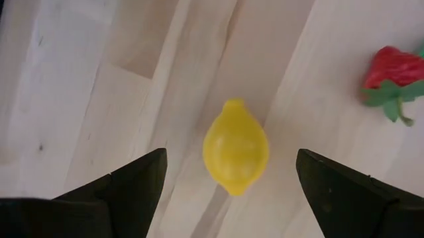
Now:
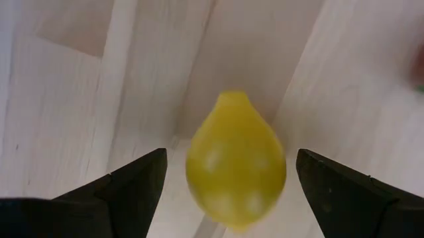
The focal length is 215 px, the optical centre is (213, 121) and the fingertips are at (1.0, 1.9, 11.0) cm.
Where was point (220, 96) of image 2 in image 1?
[227, 101]
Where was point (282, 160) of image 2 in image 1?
[267, 144]
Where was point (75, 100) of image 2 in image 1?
[130, 107]
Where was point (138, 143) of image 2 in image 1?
[170, 137]
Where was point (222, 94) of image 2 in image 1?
[228, 100]
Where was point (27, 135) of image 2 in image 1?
[96, 129]
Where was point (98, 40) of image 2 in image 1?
[150, 68]
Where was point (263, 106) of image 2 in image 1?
[257, 112]
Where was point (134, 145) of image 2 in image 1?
[167, 138]
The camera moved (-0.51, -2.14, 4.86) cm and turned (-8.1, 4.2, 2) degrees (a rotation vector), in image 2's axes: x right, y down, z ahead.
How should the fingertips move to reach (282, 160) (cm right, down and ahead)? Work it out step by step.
Match in image 1: (267, 144)
Lens distortion: small
Without the rotation = (267, 144) rotated by (8.1, -4.2, -2) degrees = (251, 112)
Shift in y = 112 - 160 = -48 px
Pixels from centre = 112 - 121 = -9 px
Depth = (focal length * move down - pixels from centre * move ahead) / shift = (215 * (-2.14) - (-9) * 4.86) / (-48) = (-460.1 - (-43.74)) / (-48) = -416.36 / (-48) = 8.7 cm
Right of the camera = (x - centre x) * depth / focal length = (282 - 213) * 8.7 / 215 = 2.8 cm
Down from the camera = (y - centre y) * depth / focal length = (160 - 121) * 8.7 / 215 = 1.6 cm
Offset = (right, down, depth) - fingertips = (2.8, 1.6, 8.7) - (1.0, 1.9, 11.0) = (1.8, -0.3, -2.3) cm
If I closed now, would that point be between the fingertips? maybe
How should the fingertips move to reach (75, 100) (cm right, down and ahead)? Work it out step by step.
Match in image 1: (130, 107)
Lens distortion: small
Without the rotation = (130, 107) rotated by (8.1, -4.2, -2) degrees = (109, 78)
Shift in x = 109 - 75 = 34 px
Pixels from centre = 109 - 213 = -104 px
Depth = (focal length * move right - pixels from centre * move ahead) / shift = (215 * (-0.51) - (-104) * 4.86) / 34 = (-109.65 - (-505.44)) / 34 = 395.79 / 34 = 11.6 cm
Right of the camera ≈ -7.6 cm
Down from the camera ≈ -1.1 cm
Offset = (right, down, depth) - fingertips = (-7.6, -1.1, 11.6) - (1.0, 1.9, 11.0) = (-8.6, -3.0, 0.6) cm
If I closed now, would that point be between the fingertips? no
